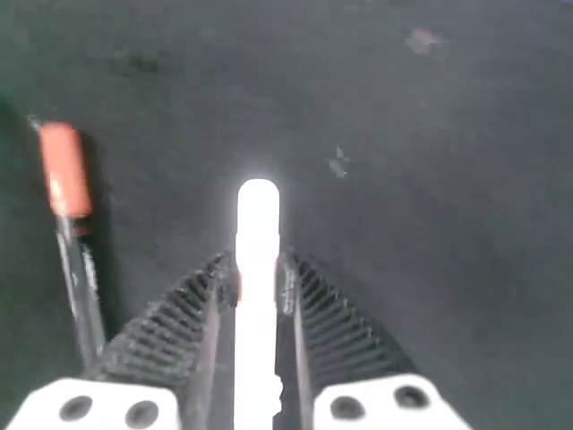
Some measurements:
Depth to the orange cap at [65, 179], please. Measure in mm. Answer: Maybe 115 millimeters.
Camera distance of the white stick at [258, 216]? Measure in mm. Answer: I'd estimate 123 millimeters.
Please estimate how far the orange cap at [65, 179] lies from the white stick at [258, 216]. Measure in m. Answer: Roughly 0.055 meters.
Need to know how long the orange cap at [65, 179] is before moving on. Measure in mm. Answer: About 28 millimeters, I think.
